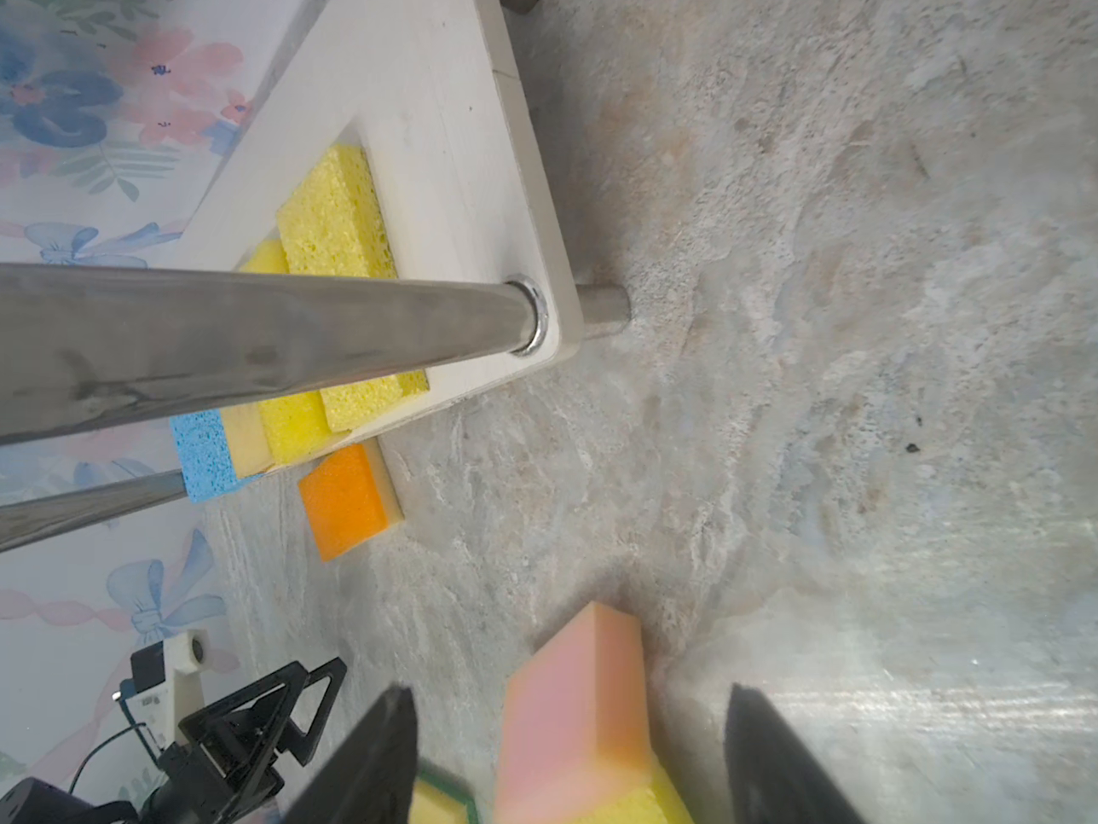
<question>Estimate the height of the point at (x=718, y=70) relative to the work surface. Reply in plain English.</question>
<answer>Its height is 0.0cm.</answer>
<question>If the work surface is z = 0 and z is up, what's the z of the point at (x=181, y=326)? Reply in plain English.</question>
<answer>Its height is 18.8cm.</answer>
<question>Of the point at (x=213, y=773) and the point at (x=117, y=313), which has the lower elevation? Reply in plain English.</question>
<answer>It's the point at (x=213, y=773).</answer>
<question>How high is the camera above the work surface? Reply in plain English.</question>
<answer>The camera is at 23.2cm.</answer>
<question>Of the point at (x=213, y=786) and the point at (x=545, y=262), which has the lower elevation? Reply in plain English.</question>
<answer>It's the point at (x=545, y=262).</answer>
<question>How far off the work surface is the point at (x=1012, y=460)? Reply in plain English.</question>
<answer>Its height is 0.0cm.</answer>
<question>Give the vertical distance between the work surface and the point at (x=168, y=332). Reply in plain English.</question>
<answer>Its height is 19.0cm.</answer>
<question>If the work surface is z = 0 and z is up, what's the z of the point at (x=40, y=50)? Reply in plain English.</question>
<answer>Its height is 12.9cm.</answer>
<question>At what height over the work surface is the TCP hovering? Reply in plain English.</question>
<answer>The tips are 17.0cm up.</answer>
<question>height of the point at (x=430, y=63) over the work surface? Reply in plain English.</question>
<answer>It's 6.7cm up.</answer>
